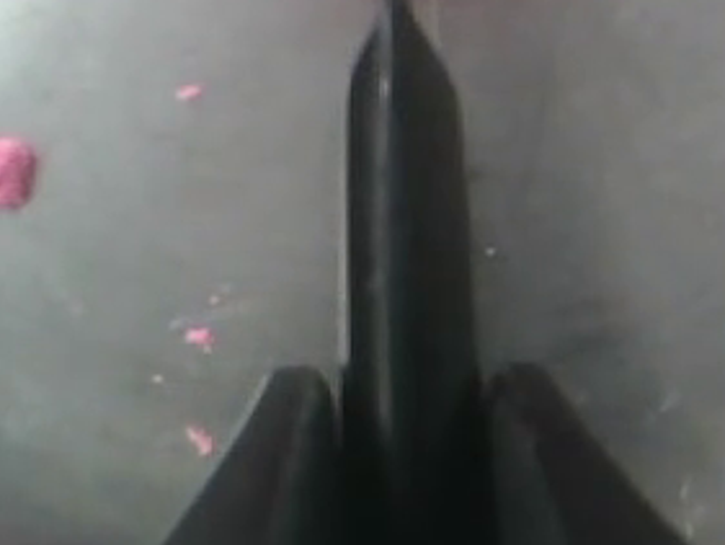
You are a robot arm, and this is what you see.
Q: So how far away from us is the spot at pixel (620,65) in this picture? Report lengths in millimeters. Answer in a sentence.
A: Seen from the camera, the spot at pixel (620,65) lies at a depth of 152 mm.
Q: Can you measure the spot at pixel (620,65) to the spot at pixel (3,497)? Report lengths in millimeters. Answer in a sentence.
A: The straight-line distance between the spot at pixel (620,65) and the spot at pixel (3,497) is 90 mm.
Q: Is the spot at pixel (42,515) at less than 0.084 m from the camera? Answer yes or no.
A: no
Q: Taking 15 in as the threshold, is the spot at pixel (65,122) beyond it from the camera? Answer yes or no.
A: no
